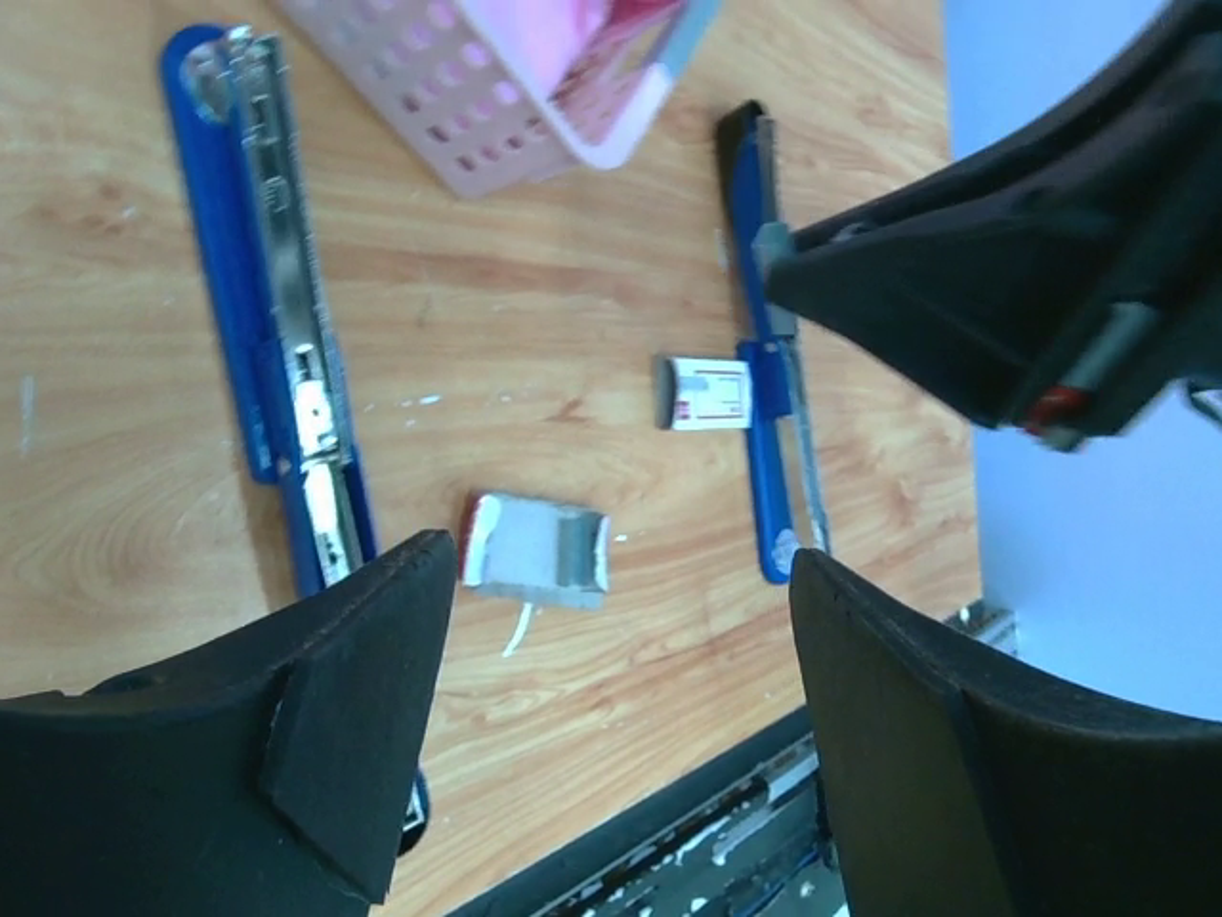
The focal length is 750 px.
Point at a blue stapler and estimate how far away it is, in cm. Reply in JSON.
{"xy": [222, 75], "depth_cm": 23.5}
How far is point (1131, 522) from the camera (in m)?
0.716
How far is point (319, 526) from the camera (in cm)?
25.0
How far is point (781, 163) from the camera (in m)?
0.496
